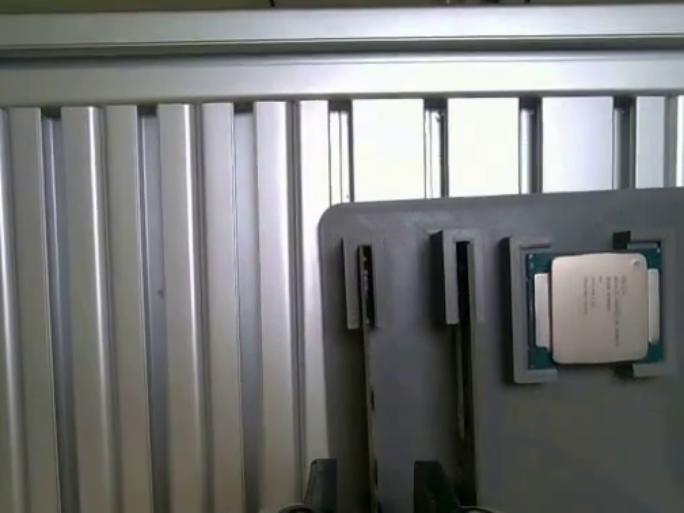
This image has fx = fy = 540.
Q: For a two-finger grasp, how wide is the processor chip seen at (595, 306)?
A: 38 mm
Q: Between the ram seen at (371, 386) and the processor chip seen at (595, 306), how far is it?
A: 92 mm
